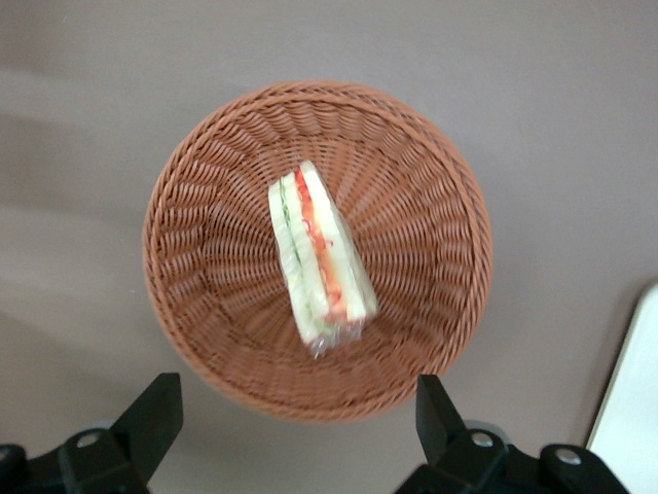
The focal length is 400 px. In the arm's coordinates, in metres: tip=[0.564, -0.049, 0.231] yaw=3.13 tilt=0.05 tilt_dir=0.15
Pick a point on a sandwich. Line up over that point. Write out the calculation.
Sandwich: at (317, 258)
Spot straight below the gripper: (320, 303)
Offset right in the image ≈ -0.003 m
Offset up in the image ≈ 0.026 m
Image right, in the arm's axes = (cos(yaw), sin(yaw)) = (cos(3.13), sin(3.13)) = (-1.000, 0.012)
Image up, in the arm's axes = (-sin(yaw), cos(yaw)) = (-0.012, -1.000)
Move = offset right · image right + offset up · image up = -0.003 · (-1.000, 0.012) + 0.026 · (-0.012, -1.000) = (0.003, -0.026) m
New position = tip + move = (0.564, -0.049) + (0.003, -0.026) = (0.567, -0.075) m
Distance to move = √(0.003² + (-0.026)²) = 0.026 m
Lined up to begin with (within 0.02 m)? 0.026 ≥ 0.02, so no
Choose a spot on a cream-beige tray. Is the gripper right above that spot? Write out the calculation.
Cream-beige tray: at (632, 413)
Spot straight below the gripper: (320, 303)
Offset right in the image ≈ 0.309 m
Offset up in the image ≈ -0.154 m
Image right, in the arm's axes = (cos(yaw), sin(yaw)) = (cos(3.13), sin(3.13)) = (-1.000, 0.012)
Image up, in the arm's axes = (-sin(yaw), cos(yaw)) = (-0.012, -1.000)
Move = offset right · image right + offset up · image up = 0.309 · (-1.000, 0.012) + (-0.154) · (-0.012, -1.000) = (-0.307, 0.158) m
New position = tip + move = (0.564, -0.049) + (-0.307, 0.158) = (0.257, 0.109) m
Distance to move = √((-0.307)² + 0.158²) = 0.345 m
Lined up (within 0.02 m)? 0.345 ≥ 0.02, so no
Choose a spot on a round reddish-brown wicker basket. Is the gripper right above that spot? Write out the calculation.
Round reddish-brown wicker basket: at (196, 298)
Spot straight below the gripper: (320, 303)
Offset right in the image ≈ -0.124 m
Offset up in the image ≈ -0.027 m
Image right, in the arm's axes = (cos(yaw), sin(yaw)) = (cos(3.13), sin(3.13)) = (-1.000, 0.012)
Image up, in the arm's axes = (-sin(yaw), cos(yaw)) = (-0.012, -1.000)
Move = offset right · image right + offset up · image up = -0.124 · (-1.000, 0.012) + (-0.027) · (-0.012, -1.000) = (0.124, 0.026) m
New position = tip + move = (0.564, -0.049) + (0.124, 0.026) = (0.688, -0.023) m
Distance to move = √(0.124² + 0.026²) = 0.127 m
Lined up (within 0.02 m)? 0.127 ≥ 0.02, so no
